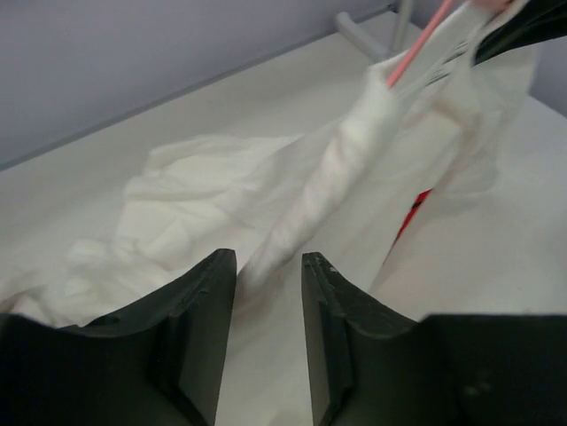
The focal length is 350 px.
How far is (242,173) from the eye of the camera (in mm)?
549

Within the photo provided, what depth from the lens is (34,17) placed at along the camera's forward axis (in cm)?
46.7

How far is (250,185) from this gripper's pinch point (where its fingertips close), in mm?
387

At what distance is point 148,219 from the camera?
19.92 inches

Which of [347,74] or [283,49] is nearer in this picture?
[347,74]

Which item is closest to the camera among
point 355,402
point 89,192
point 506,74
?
point 355,402

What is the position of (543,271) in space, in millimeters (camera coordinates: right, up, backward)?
(364, -73, -472)

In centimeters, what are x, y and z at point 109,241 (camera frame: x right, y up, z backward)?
(-24.1, -3.3, -48.6)

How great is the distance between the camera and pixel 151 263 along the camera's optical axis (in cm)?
47.1

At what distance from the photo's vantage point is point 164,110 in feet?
2.070

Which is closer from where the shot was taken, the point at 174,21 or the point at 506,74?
the point at 506,74

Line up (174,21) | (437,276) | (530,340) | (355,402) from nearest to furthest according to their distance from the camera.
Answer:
(530,340), (355,402), (437,276), (174,21)

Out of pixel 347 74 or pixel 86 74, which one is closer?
pixel 86 74

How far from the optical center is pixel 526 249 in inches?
19.28

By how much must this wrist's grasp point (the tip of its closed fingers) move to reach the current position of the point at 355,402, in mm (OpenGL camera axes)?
(19, -16, 88)

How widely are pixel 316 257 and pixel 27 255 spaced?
50.0 cm

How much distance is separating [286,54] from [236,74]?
124 mm

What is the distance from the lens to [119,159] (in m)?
0.567

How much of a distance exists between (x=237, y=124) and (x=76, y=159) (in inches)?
10.77

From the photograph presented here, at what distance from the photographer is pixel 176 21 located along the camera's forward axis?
0.585m

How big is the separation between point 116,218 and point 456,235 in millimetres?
498

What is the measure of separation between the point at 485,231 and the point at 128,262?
51.2 cm

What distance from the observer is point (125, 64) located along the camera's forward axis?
585 mm

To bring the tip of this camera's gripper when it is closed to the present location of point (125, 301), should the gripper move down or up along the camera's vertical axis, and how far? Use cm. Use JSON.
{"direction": "down", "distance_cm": 8.9}

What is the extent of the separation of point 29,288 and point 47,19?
0.369m

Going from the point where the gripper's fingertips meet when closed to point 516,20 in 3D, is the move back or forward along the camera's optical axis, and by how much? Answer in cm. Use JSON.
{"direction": "forward", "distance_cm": 5.8}

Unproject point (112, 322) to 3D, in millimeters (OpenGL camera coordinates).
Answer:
(-34, -21, -70)
